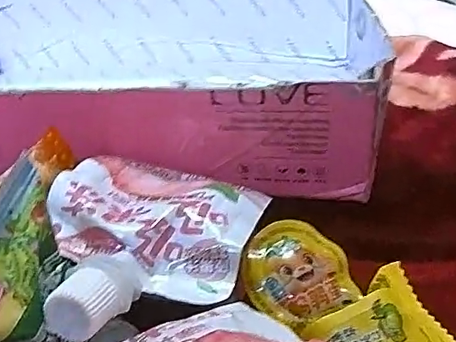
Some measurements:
To push the yellow wrapper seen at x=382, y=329 toward the white cap seen at x=103, y=288, which side of the yellow wrapper does my hand go on, left or right, from the camera's view?
Answer: right
Which way, right or left, should you tell someone standing in front of the camera and facing it to turn so the white cap seen at x=103, y=288 is straight ahead?
Answer: right
